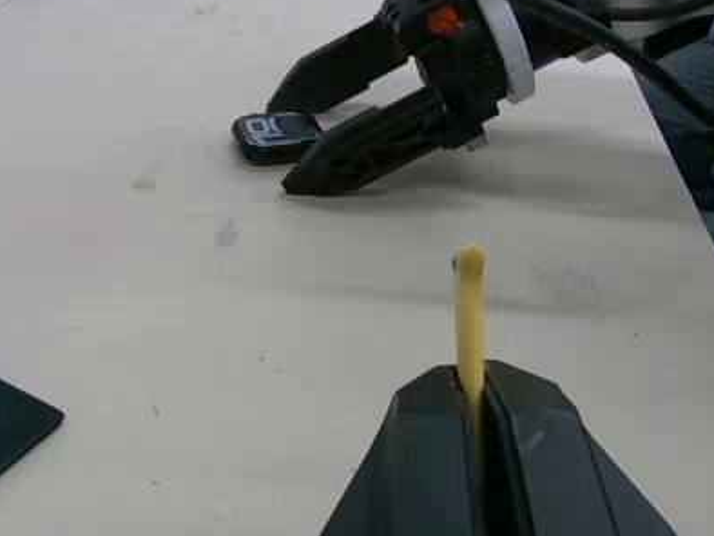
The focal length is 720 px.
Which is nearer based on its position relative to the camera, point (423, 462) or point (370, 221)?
point (423, 462)

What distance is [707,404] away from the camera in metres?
0.23

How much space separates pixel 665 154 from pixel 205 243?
0.798ft

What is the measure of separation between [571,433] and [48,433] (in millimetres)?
177

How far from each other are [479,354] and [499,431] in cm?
1.4

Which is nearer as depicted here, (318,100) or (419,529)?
(419,529)

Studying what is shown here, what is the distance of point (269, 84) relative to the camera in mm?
414

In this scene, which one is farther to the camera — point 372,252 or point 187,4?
point 187,4

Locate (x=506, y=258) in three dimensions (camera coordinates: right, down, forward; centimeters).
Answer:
(6.0, -0.4, 29.0)

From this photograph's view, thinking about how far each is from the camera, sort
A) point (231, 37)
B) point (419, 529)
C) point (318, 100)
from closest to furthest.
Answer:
point (419, 529) → point (318, 100) → point (231, 37)

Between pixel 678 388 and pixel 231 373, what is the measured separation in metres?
0.15

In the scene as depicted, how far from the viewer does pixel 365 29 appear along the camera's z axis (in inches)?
13.80

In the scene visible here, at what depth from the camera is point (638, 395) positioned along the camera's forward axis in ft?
0.76

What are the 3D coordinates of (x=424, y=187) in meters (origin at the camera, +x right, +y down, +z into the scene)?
(0.030, -0.036, 0.329)

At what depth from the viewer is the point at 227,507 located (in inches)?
7.49

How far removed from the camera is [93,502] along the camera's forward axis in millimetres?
191

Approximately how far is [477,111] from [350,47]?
0.270 ft

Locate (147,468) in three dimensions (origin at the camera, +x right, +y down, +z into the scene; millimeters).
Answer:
(-59, 56, 201)

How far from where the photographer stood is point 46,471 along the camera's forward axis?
199 millimetres

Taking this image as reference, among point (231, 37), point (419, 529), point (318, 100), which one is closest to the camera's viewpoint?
point (419, 529)

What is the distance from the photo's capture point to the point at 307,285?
10.64 inches

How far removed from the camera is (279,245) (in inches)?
11.41

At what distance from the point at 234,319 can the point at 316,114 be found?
164 millimetres
